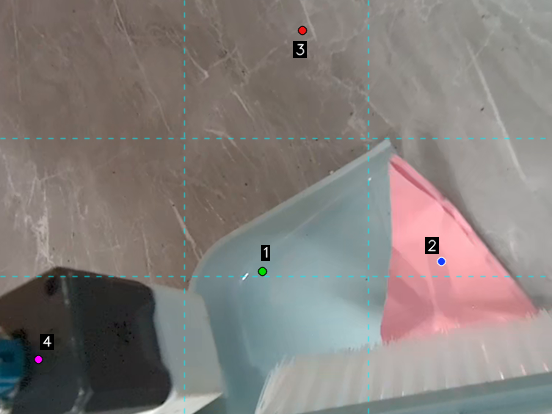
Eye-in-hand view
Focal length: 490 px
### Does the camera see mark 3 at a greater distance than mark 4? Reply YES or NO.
YES.

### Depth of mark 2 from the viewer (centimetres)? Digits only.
19.2

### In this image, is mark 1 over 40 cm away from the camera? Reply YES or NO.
NO.

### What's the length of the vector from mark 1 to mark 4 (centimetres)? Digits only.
13.6

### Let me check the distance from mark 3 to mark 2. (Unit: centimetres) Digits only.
13.2

